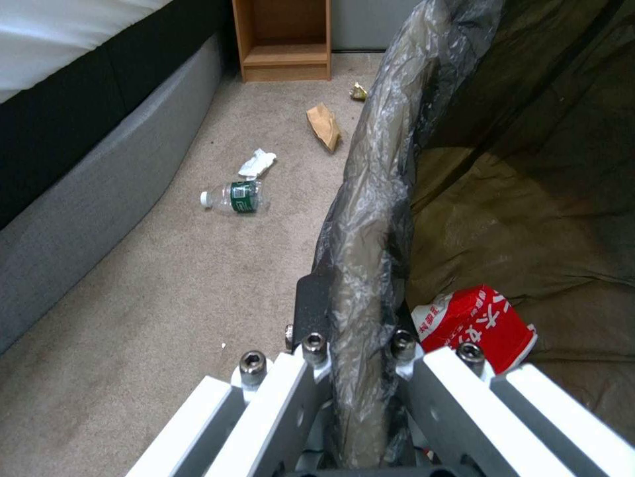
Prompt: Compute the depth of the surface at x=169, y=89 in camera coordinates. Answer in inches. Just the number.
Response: 35.7

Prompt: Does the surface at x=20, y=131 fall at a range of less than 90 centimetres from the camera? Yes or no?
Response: yes

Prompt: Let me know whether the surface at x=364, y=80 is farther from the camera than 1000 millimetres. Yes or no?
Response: yes

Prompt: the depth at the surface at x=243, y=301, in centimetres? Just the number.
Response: 64.5

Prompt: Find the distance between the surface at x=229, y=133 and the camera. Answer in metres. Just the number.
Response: 1.076

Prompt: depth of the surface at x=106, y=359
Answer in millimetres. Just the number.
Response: 578

